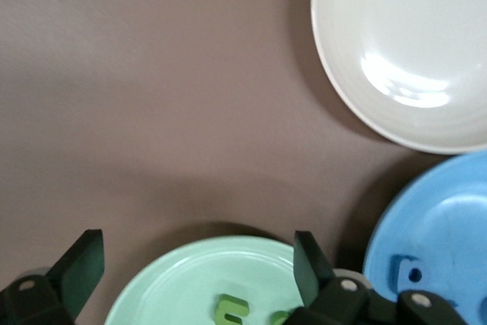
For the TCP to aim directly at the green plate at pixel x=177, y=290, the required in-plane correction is 2.1 centimeters to the left and 7.1 centimeters down.
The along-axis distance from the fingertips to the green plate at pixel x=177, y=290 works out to 7.9 centimeters.
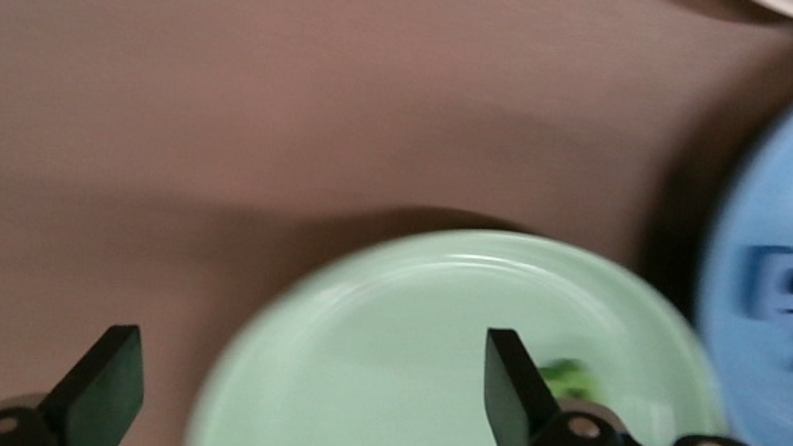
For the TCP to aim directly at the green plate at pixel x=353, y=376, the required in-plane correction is 1.2 centimeters to the right and 3.8 centimeters down.
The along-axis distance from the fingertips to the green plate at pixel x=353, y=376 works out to 6.6 centimeters.
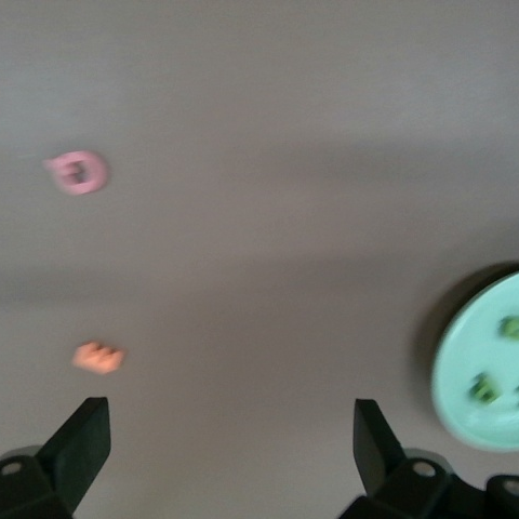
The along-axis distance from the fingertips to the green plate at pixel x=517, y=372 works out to 26.0 centimeters.
